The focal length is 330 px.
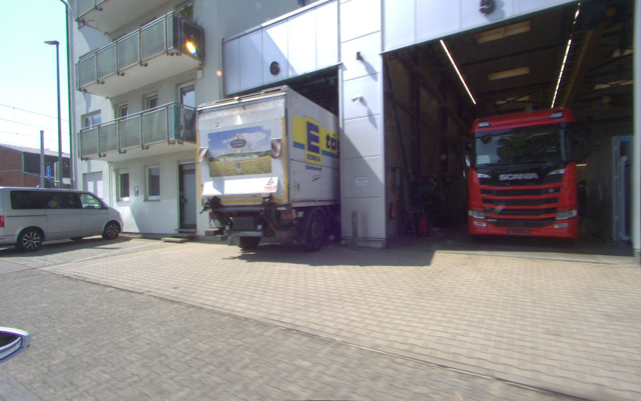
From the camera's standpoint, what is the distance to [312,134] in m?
7.94

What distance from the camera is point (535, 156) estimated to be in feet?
30.6

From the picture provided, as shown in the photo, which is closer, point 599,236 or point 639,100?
point 639,100

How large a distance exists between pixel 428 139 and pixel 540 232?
28.2ft

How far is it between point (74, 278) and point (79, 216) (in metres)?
6.44

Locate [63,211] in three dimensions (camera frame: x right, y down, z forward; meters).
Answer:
(-8.72, 0.14, 11.10)

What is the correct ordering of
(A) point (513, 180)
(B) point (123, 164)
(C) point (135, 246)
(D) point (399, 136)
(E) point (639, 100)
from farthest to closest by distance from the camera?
(B) point (123, 164), (D) point (399, 136), (C) point (135, 246), (A) point (513, 180), (E) point (639, 100)

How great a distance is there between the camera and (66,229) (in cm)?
1120

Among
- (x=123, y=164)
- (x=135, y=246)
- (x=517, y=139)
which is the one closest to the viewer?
(x=517, y=139)

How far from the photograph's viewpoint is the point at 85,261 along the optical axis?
26.9ft

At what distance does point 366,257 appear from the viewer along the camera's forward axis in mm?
7431

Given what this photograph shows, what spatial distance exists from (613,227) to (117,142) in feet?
52.2

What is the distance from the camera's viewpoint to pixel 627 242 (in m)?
8.15

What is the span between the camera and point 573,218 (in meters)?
7.59

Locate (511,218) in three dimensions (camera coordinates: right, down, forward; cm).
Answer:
(477, 29, 822)

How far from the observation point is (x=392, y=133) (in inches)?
452

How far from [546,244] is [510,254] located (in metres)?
2.63

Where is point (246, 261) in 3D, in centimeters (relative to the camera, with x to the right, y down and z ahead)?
(-172, 121, 755)

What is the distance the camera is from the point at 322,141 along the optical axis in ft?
28.1

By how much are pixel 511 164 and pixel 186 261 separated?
8275 millimetres

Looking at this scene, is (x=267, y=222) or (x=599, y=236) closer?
(x=267, y=222)

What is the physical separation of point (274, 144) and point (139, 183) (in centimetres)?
936

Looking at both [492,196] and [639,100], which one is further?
[492,196]
